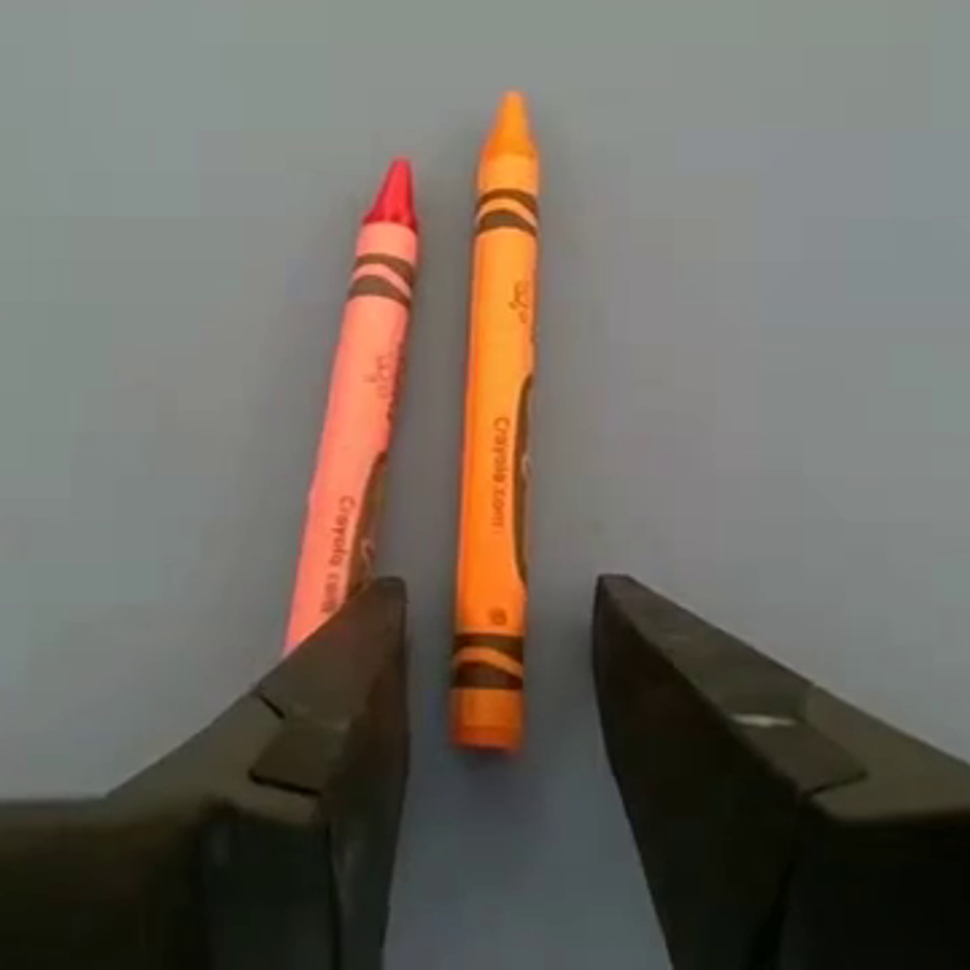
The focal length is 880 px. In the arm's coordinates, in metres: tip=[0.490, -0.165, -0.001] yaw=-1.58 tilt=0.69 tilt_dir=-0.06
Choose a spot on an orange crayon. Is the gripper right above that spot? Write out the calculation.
Orange crayon: pixel (494, 405)
Spot straight below the gripper: (494, 634)
Error right in the image ≈ -0.001 m
Error up in the image ≈ 0.027 m
Image right, in the arm's axes = (cos(yaw), sin(yaw)) = (cos(-1.58), sin(-1.58)) = (-0.009, -1.000)
Image up, in the arm's axes = (-sin(yaw), cos(yaw)) = (1.000, -0.009)
Move = error right × image right + error up × image up = -0.001 × (-0.009, -1.000) + 0.027 × (1.000, -0.009) = (0.027, 0.001) m
Goal = tip + move = (0.490, -0.165) + (0.027, 0.001) = (0.517, -0.164) m
Length of the move = √(0.027² + 0.001²) = 0.027 m
Lined up (within 0.02 m)? 0.027 ≥ 0.02, so no
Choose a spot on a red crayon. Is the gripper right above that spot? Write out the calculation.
Red crayon: pixel (357, 405)
Spot straight below the gripper: (494, 634)
Error right in the image ≈ -0.018 m
Error up in the image ≈ 0.026 m
Image right, in the arm's axes = (cos(yaw), sin(yaw)) = (cos(-1.58), sin(-1.58)) = (-0.009, -1.000)
Image up, in the arm's axes = (-sin(yaw), cos(yaw)) = (1.000, -0.009)
Move = error right × image right + error up × image up = -0.018 × (-0.009, -1.000) + 0.026 × (1.000, -0.009) = (0.026, 0.018) m
Goal = tip + move = (0.490, -0.165) + (0.026, 0.018) = (0.516, -0.147) m
Length of the move = √(0.026² + 0.018²) = 0.032 m
Lined up (within 0.02 m)? 0.032 ≥ 0.02, so no
